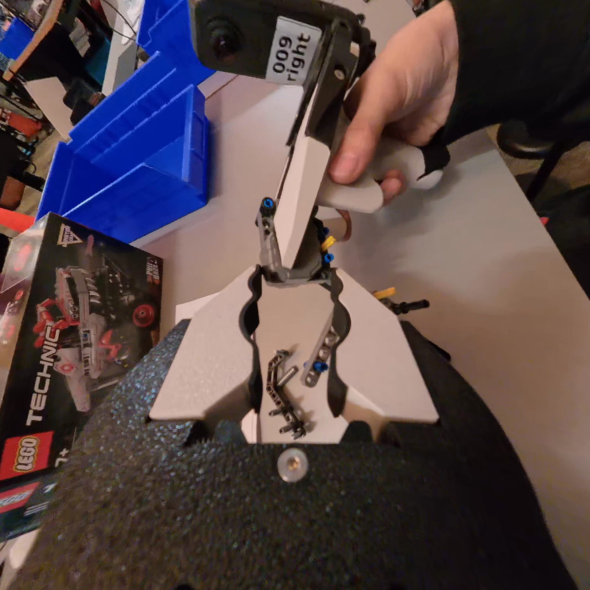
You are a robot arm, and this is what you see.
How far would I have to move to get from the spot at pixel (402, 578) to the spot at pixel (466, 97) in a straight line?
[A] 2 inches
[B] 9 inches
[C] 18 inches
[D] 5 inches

B

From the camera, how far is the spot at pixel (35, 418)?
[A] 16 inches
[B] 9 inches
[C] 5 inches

B

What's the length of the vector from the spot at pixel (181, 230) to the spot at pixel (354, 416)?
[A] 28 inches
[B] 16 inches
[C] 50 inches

B

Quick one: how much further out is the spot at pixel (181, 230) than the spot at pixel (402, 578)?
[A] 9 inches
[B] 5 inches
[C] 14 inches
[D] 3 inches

C

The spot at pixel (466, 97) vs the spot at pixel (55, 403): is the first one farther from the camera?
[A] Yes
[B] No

B

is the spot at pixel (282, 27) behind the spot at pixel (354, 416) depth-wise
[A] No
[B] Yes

B

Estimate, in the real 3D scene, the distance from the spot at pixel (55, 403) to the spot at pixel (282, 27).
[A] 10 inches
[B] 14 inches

B

